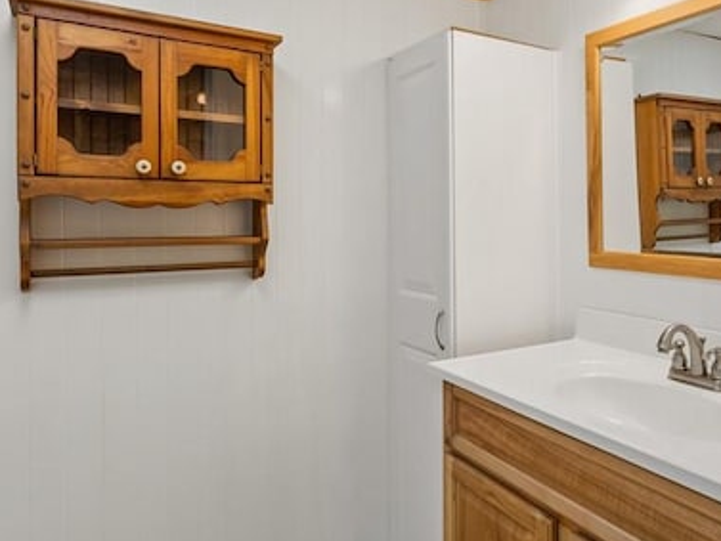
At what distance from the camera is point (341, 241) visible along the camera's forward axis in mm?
2161

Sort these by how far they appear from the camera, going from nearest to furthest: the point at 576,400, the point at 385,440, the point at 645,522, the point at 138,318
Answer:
the point at 645,522, the point at 576,400, the point at 138,318, the point at 385,440

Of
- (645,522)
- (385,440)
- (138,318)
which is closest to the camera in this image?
(645,522)

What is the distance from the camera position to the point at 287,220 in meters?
2.07

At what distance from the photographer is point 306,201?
2091 millimetres

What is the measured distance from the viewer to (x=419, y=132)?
1.94m

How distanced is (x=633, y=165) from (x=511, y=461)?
0.99 meters

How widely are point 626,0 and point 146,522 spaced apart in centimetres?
221

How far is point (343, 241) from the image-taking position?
2.16 meters

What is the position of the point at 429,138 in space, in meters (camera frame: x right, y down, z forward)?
(0.24, -0.45, 1.89)

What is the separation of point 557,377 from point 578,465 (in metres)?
0.35

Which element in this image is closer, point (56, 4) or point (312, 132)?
point (56, 4)

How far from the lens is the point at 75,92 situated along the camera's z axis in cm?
166

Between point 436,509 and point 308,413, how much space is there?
550mm

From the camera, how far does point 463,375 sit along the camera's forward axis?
1523mm

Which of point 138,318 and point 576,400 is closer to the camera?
point 576,400

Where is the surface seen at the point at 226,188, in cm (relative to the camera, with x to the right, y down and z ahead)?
(-40, -26, 181)

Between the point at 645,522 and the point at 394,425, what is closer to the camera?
the point at 645,522

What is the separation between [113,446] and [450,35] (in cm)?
162

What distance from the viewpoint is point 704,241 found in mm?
1496

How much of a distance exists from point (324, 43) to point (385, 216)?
678 millimetres

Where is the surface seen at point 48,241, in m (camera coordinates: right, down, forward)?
(-0.85, -0.09, 1.73)

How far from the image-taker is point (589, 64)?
1.78 meters
